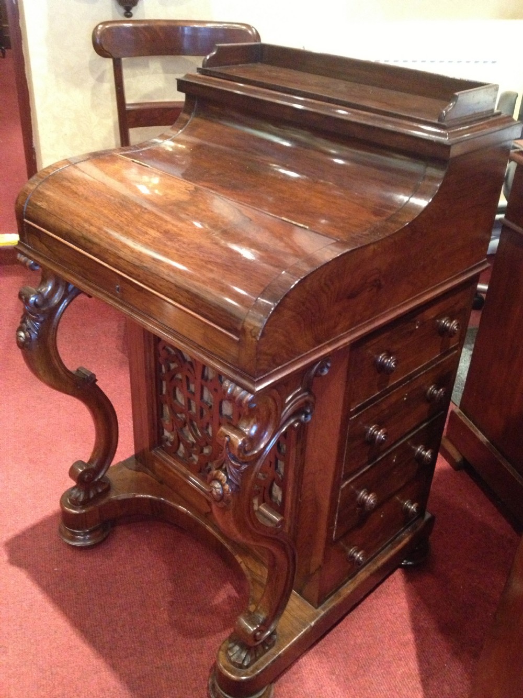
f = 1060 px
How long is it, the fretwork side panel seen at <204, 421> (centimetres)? roughly 40.8 cm
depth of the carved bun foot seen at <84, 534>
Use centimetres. roughly 218.9 cm
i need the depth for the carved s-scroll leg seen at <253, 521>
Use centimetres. roughly 168.5 cm
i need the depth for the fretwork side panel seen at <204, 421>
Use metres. roughly 2.014 m
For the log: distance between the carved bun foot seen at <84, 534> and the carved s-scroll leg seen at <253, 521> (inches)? roughly 24.6 in
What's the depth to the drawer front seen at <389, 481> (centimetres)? roughly 197.8 cm
